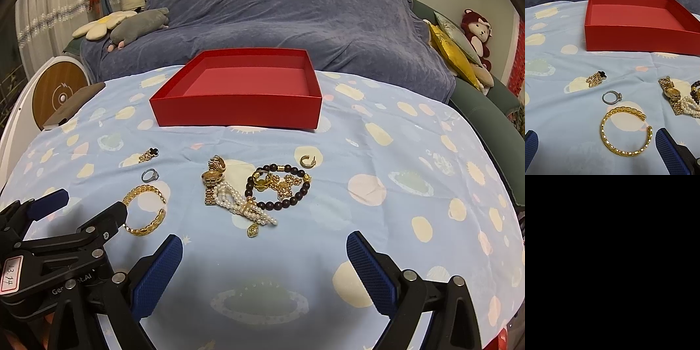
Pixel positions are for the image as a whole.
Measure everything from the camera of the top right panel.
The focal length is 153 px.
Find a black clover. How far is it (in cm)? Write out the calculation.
Position in the image: (596, 78)
Endpoints: (588, 84), (605, 73)
Span in the image = √((605 - 588)² + (84 - 73)²) = 20 px
Physical span ≈ 2.9 cm
Distance = focal length · physical span / span in the image = 153 · 2.9 / 20 = 22.2 cm
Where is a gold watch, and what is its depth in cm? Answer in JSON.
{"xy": [671, 94], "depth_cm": 18.5}
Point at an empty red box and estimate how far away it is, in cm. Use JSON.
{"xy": [646, 40], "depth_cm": 23.4}
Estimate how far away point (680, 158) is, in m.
0.074
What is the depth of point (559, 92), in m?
0.195
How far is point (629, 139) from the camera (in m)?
0.157
